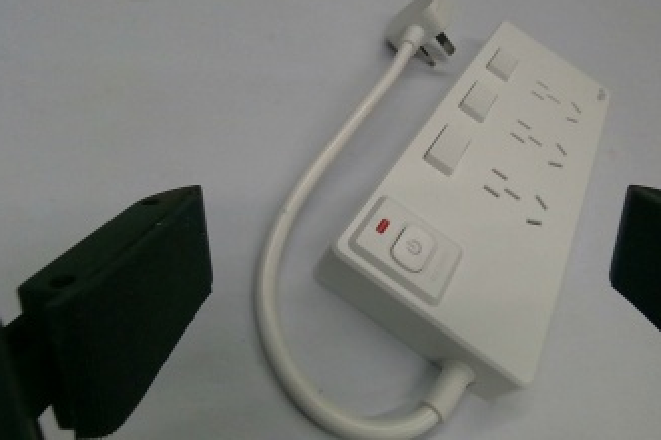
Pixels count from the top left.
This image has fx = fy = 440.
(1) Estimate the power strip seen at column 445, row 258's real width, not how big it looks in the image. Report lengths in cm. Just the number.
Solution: 8.3
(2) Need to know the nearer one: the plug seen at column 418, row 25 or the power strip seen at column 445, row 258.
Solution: power strip
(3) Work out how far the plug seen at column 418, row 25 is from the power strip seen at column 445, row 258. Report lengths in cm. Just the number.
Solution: 14.2
